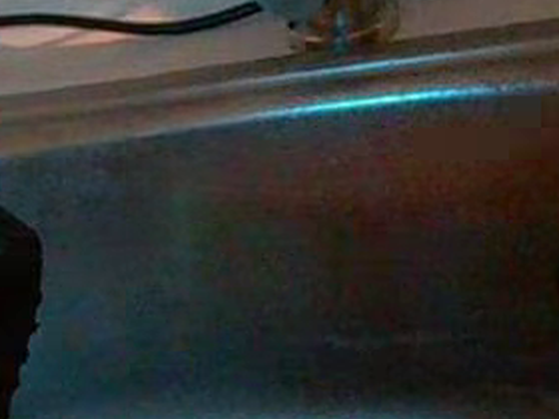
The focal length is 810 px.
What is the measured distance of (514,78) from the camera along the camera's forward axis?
275 mm

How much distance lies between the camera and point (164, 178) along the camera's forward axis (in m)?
0.31

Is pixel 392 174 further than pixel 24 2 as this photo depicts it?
No

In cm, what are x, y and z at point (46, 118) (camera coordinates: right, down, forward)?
(-9.7, -3.8, 32.5)

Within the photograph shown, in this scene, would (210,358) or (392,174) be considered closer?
(392,174)

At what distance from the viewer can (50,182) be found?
0.32 meters

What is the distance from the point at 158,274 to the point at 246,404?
0.08 meters

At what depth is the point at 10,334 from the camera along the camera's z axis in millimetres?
89

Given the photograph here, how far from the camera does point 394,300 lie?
32.7 cm

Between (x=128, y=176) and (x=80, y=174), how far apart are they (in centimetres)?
2.0

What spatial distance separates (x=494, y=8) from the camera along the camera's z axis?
31.6cm

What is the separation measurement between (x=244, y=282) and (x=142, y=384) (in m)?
0.08

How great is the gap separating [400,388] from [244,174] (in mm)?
123

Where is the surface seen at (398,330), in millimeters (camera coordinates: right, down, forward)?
(49, 50, 335)

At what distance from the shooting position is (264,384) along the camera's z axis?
366 millimetres

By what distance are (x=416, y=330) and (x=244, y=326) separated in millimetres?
73

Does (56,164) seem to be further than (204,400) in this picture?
No

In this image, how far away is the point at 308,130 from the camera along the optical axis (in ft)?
0.97

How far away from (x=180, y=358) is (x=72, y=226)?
8.0 cm

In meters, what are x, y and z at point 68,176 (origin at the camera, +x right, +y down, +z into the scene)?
(-0.085, -0.013, 0.318)

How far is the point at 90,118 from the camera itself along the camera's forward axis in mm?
318
